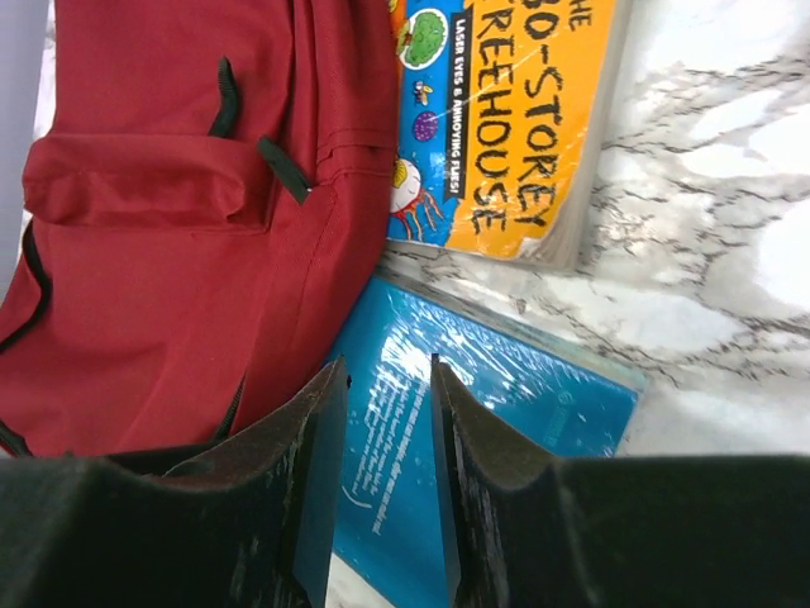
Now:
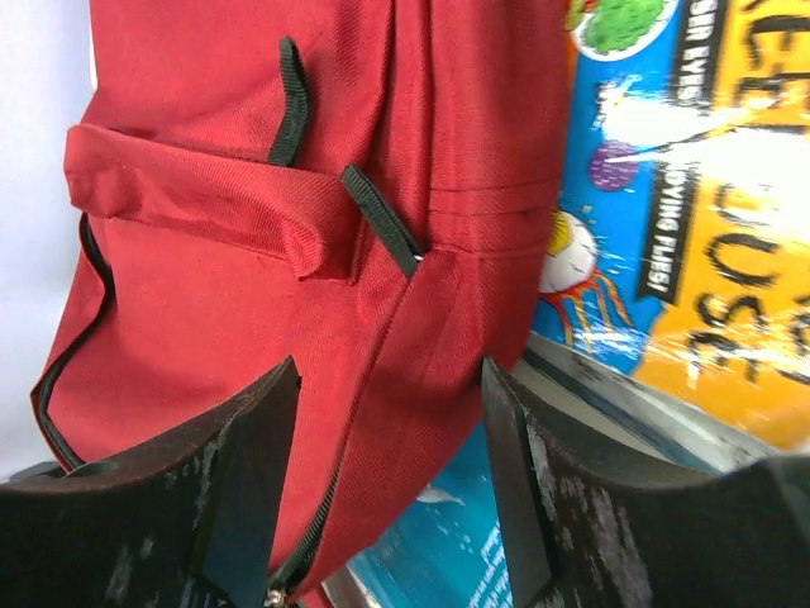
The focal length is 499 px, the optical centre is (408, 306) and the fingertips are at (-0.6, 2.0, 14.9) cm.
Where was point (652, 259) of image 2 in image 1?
[450, 175]
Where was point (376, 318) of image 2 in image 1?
[282, 242]
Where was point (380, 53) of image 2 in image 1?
[285, 71]
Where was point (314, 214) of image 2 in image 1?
[240, 169]
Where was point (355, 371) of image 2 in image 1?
[266, 288]
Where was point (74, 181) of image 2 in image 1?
[29, 188]
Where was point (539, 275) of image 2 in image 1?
[389, 198]
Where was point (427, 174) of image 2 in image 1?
[315, 139]
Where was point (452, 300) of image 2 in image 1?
[330, 212]
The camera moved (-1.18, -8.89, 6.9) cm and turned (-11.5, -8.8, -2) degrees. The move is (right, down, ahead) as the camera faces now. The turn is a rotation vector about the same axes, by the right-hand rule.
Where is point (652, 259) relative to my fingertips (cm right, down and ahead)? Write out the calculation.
Match in image 1: (450, 175)
Lens distortion: small
Corrected for the turn = (450, 175) rotated by (11.5, 8.8, 2) degrees = (543, 58)
Parallax in y = 58 - 259 = -201 px
Pixels from centre = 58 - 306 = -248 px
Depth = (focal length · move down - pixels from centre · move ahead) / parallax = (499 · (-8.89) - (-248) · 6.9) / (-201) = (-4436.11 - (-1711.2)) / (-201) = -2724.91 / (-201) = 13.6 cm
Right of the camera = (x - centre x) · depth / focal length = (652 - 408) · 13.6 / 499 = 6.7 cm
Down from the camera = (y - centre y) · depth / focal length = (259 - 306) · 13.6 / 499 = -1.3 cm
From the fingertips = (right, down, depth) - fingertips = (6.7, -1.3, 13.6) - (-0.6, 2.0, 14.9) = (7.3, -3.3, -1.3) cm
Between the fingers? no
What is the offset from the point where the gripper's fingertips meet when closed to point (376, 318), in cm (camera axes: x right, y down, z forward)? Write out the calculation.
Match in image 1: (282, 242)
Lens distortion: small
Corrected for the turn = (282, 242) rotated by (11.5, 8.8, 2) degrees = (361, 136)
Parallax in y = 136 - 318 = -182 px
Pixels from centre = 136 - 306 = -170 px
Depth = (focal length · move down - pixels from centre · move ahead) / parallax = (499 · (-8.89) - (-170) · 6.9) / (-182) = (-4436.11 - (-1173)) / (-182) = -3263.11 / (-182) = 17.9 cm
Right of the camera = (x - centre x) · depth / focal length = (376 - 408) · 17.9 / 499 = -1.1 cm
Down from the camera = (y - centre y) · depth / focal length = (318 - 306) · 17.9 / 499 = 0.4 cm
From the fingertips = (right, down, depth) - fingertips = (-1.1, 0.4, 17.9) - (-0.6, 2.0, 14.9) = (-0.5, -1.6, 3.0) cm
Between the fingers? no
